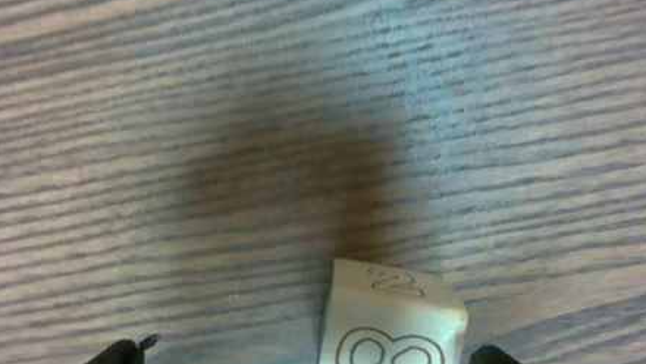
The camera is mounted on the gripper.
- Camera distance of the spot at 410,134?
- 0.127 metres.
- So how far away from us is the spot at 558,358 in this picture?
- 0.131 metres.
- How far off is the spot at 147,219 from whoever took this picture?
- 0.133 metres.
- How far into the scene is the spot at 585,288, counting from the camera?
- 0.129 metres.
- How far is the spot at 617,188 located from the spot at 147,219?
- 0.128 metres.
